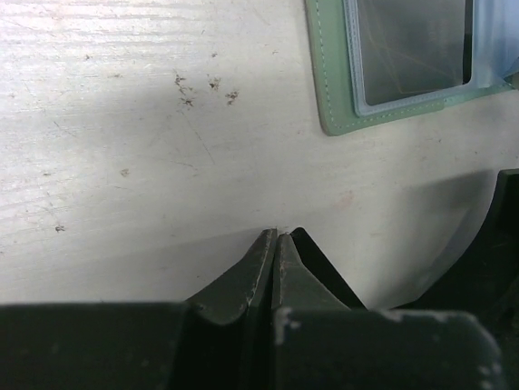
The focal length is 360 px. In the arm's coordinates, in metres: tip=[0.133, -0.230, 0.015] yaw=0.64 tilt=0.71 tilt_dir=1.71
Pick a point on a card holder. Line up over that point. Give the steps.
Card holder: pixel (404, 47)
Spot straight below the gripper: (273, 237)
Offset right in the picture ≈ 0.050 m
Offset up in the picture ≈ 0.076 m
Picture right, in the arm's axes = (cos(yaw), sin(yaw)) = (cos(0.64), sin(0.64)) = (0.802, 0.597)
Picture up, in the arm's axes = (-sin(yaw), cos(yaw)) = (-0.597, 0.802)
Move = offset right * picture right + offset up * picture up = 0.050 * (0.802, 0.597) + 0.076 * (-0.597, 0.802) = (-0.005, 0.091) m
Target = tip + move = (0.133, -0.230) + (-0.005, 0.091) = (0.128, -0.139) m
Length of the move = sqrt((-0.005)^2 + 0.091^2) = 0.091 m
Lined up to begin with (within 0.02 m)? 0.091 >= 0.02, so no
